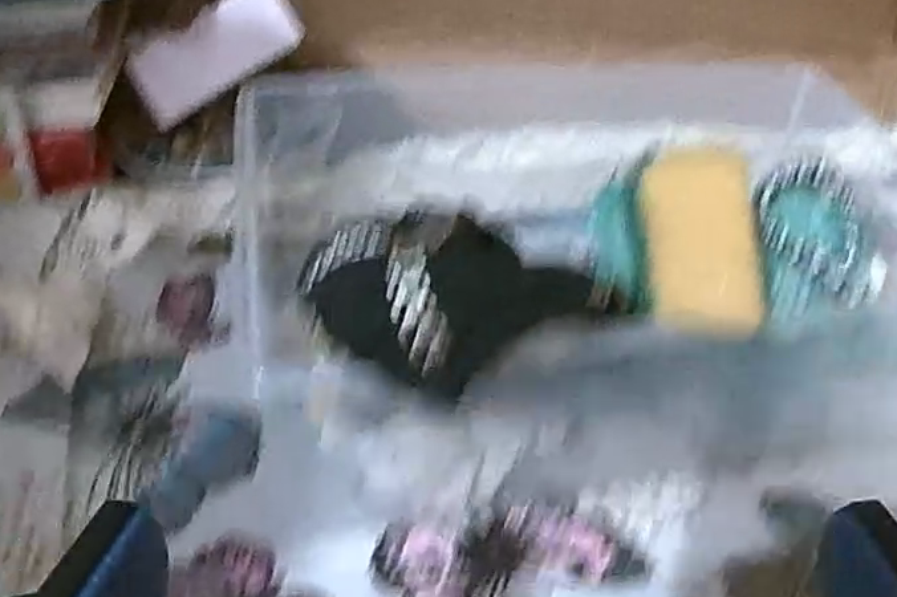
If air were blown at the yellow sponge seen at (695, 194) from the outside inward toward the photo's middle, which way would the yellow sponge be pushed, left or right?
A. left B. right
Answer: A. left
A person stands in front of the camera, facing it. Which of their hands, right or left, is farther from the yellow sponge?
A. right B. left
Answer: A. right
